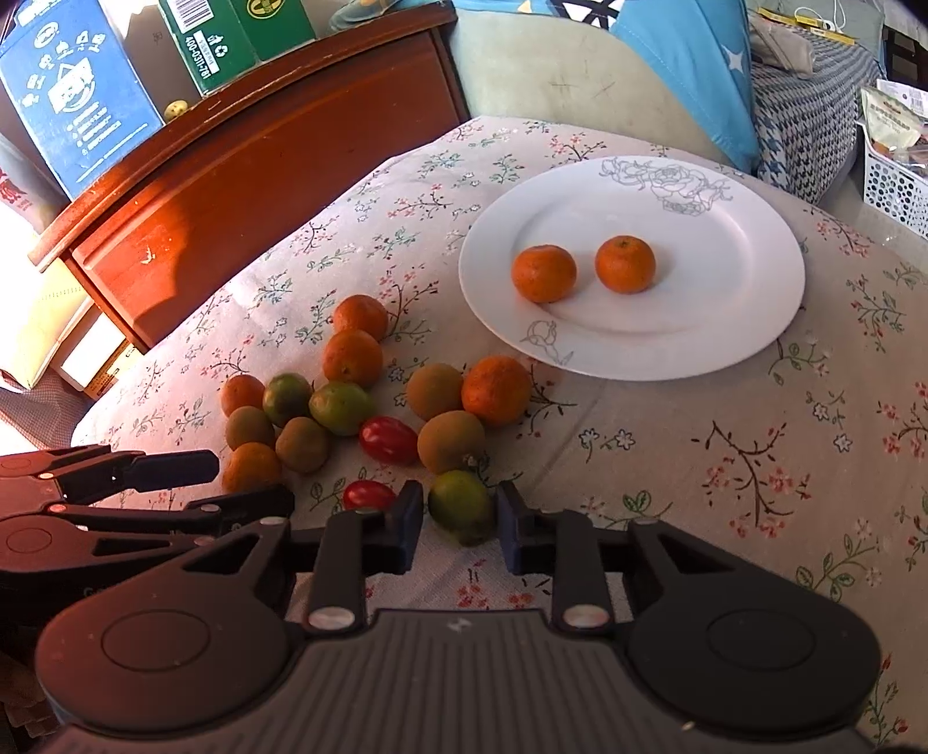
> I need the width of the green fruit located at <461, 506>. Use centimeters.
Something like 3.0 centimetres.
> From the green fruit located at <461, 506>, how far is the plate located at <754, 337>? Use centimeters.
I get 14.7 centimetres.
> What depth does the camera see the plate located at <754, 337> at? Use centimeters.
Estimated at 15.9 centimetres.
